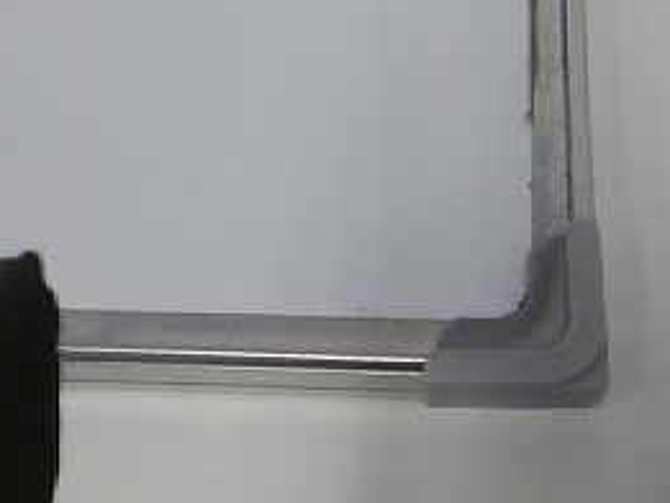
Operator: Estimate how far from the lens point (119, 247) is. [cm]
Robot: 36.6 cm
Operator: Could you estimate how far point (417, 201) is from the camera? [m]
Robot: 0.362 m
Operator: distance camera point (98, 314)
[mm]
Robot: 357 mm
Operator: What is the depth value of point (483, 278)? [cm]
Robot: 34.8 cm
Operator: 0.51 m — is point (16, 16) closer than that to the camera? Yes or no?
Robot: yes
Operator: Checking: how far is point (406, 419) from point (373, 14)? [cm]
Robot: 13.0 cm
